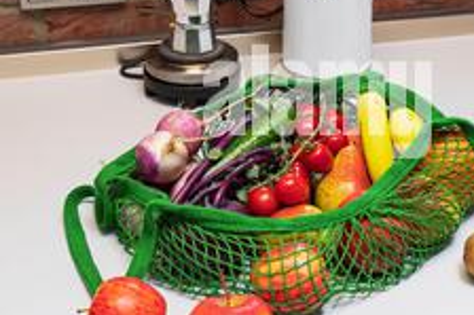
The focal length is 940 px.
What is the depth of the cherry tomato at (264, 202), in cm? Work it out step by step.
Endpoints: (246, 202), (278, 202)
True span ≈ 3.1 cm
Apparent span = 278 - 246 = 32 px
Distance from the camera = focal length * true span / apparent span = 940 * 3.1 / 32 = 91.1 cm
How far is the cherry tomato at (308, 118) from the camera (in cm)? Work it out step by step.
Endpoints: (306, 103), (306, 138)
True span ≈ 3.5 cm
Apparent span = 138 - 103 = 35 px
Distance from the camera = focal length * true span / apparent span = 940 * 3.5 / 35 = 94.0 cm
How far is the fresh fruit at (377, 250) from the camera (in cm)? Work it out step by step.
Endpoints: (340, 246), (407, 246)
True span ≈ 6.2 cm
Apparent span = 407 - 340 = 67 px
Distance from the camera = focal length * true span / apparent span = 940 * 6.2 / 67 = 87.0 cm
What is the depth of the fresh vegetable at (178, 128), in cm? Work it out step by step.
Endpoints: (162, 115), (201, 144)
True span ≈ 5.0 cm
Apparent span = sqrt((201 - 162)^2 + (144 - 115)^2) = 49 px
Distance from the camera = focal length * true span / apparent span = 940 * 5.0 / 49 = 95.9 cm
